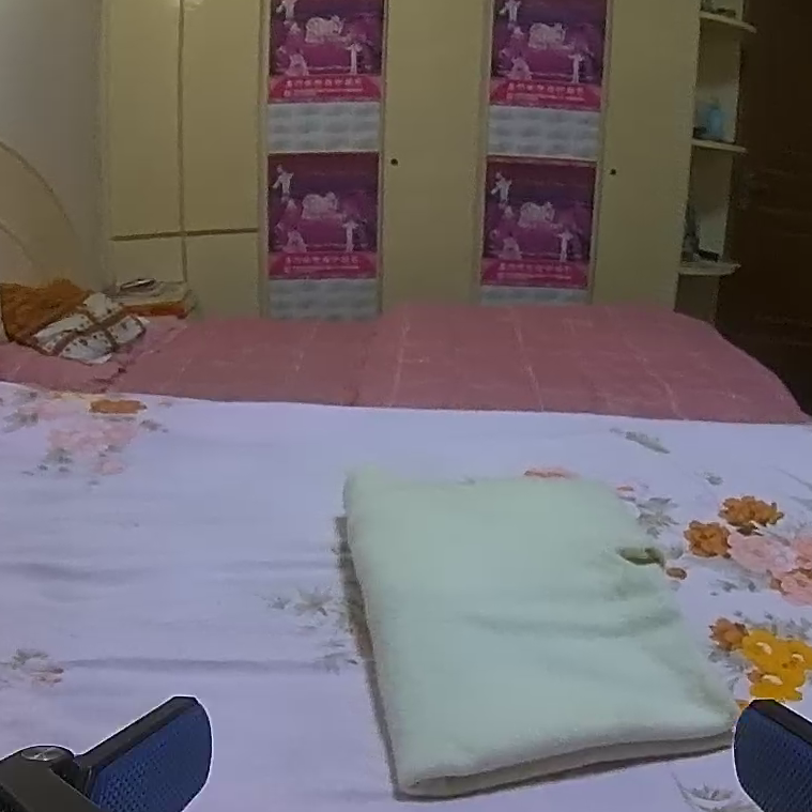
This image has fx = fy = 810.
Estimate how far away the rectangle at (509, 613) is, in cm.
46.0
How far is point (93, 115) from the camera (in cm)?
211.8
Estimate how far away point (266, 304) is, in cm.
258.6
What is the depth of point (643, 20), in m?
2.20
